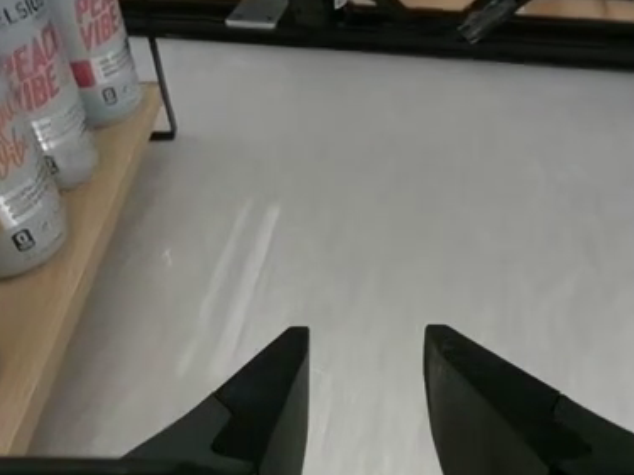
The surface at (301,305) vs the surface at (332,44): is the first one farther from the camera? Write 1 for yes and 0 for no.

0

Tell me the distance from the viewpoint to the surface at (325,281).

About 31.7 centimetres.

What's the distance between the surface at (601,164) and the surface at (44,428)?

Straight line: 38.6 centimetres.

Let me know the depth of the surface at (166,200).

Its depth is about 37.0 centimetres.

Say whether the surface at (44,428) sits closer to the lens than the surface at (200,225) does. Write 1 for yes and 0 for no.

1

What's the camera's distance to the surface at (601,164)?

About 39.2 centimetres from the camera.

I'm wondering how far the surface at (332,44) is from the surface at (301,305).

Somewhere around 30.7 centimetres.

